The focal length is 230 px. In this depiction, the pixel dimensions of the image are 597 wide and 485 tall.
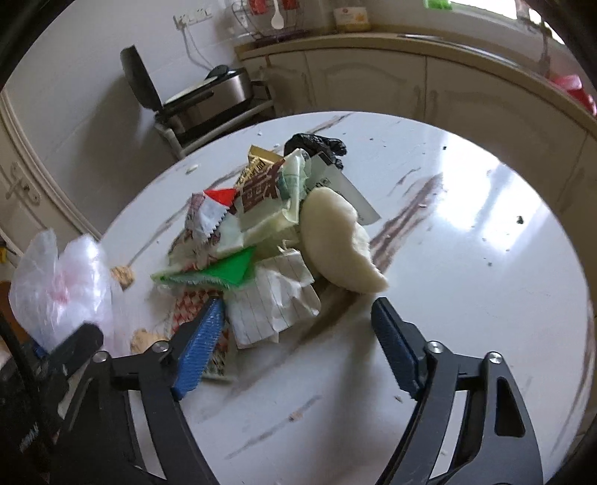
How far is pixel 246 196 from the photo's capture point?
12.3 cm

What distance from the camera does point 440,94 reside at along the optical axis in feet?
1.230

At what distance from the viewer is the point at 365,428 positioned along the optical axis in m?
0.081

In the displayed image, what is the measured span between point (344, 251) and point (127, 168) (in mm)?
1056

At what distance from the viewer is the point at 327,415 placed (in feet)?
0.295

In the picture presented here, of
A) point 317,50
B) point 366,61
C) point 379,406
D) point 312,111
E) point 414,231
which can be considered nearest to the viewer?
point 379,406

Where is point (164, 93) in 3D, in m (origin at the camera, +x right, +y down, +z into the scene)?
(-0.549, -0.619, 0.701)

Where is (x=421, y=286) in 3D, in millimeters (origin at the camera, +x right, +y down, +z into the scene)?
(75, 27, 119)

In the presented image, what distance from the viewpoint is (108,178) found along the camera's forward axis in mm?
730

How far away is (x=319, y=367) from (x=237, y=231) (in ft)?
0.273

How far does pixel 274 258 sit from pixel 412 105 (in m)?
0.588

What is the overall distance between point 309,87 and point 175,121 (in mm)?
474

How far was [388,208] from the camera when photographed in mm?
160

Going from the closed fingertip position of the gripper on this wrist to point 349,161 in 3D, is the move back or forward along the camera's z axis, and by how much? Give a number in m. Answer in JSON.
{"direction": "forward", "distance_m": 0.076}

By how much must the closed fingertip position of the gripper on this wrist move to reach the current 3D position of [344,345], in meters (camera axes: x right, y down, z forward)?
(0.025, 0.020, -0.018)

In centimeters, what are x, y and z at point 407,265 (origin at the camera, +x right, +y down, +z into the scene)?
(7.0, 1.6, 13.0)

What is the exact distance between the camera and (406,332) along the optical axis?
0.077 meters

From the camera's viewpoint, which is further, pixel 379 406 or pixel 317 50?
pixel 317 50

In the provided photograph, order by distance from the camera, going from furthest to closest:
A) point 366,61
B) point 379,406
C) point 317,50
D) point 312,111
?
point 312,111, point 317,50, point 366,61, point 379,406

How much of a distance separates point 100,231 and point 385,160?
118.4 centimetres

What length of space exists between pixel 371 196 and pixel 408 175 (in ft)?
0.146

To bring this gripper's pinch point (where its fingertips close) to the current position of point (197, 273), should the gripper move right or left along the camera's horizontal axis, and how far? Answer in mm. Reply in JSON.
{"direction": "left", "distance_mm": 56}

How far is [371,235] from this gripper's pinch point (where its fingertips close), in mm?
67

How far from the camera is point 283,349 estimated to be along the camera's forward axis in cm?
11.8

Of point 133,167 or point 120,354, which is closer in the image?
point 120,354

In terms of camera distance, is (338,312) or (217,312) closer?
(217,312)

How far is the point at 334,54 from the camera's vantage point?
500 mm
